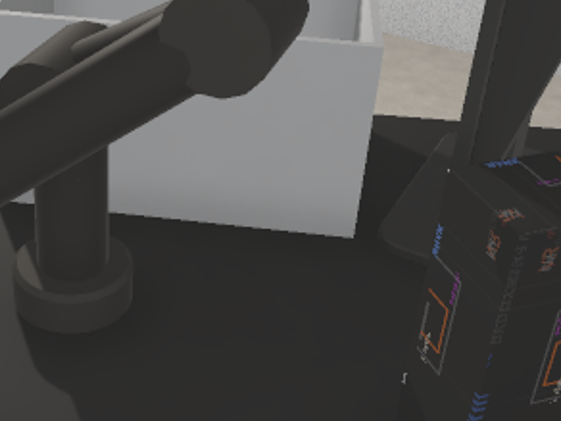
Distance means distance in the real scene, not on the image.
the point at (52, 66) to the point at (344, 222) dist	0.313 m
distance camera to the point at (439, 318)	0.557 m
closer: the point at (6, 139) or the point at (277, 223)	The point at (6, 139)
distance the point at (439, 318) to the point at (6, 139)	0.263 m
the point at (344, 222) distance from lens	0.800 m
est. distance the point at (494, 243) to the point at (277, 223)	0.324 m
sensor-to-point at (494, 243) distance	0.497 m
